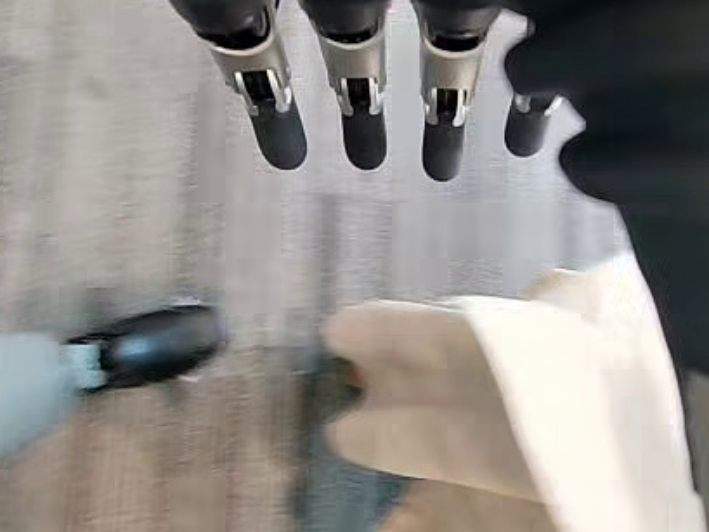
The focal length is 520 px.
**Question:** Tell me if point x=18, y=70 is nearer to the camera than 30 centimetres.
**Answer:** no

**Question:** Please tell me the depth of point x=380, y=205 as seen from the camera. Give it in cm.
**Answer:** approximately 62.5 centimetres

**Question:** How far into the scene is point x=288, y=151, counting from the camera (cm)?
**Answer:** approximately 16.5 centimetres

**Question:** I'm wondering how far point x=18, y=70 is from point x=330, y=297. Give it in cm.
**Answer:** approximately 39.1 centimetres

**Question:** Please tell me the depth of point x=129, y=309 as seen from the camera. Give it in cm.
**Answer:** approximately 55.8 centimetres

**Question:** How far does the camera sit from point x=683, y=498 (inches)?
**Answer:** approximately 8.4 inches

